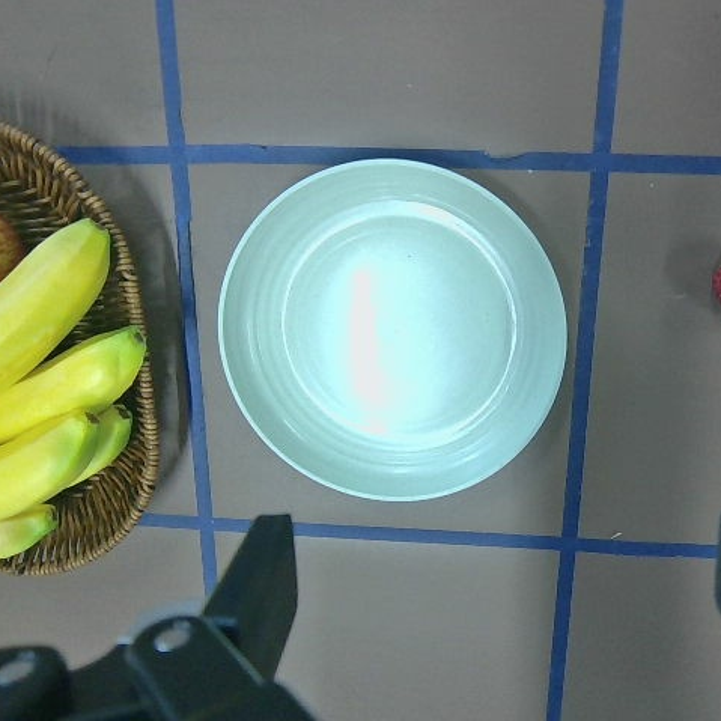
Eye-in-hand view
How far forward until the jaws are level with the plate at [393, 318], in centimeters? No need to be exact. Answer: 26 cm.
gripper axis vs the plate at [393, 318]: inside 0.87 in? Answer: No.
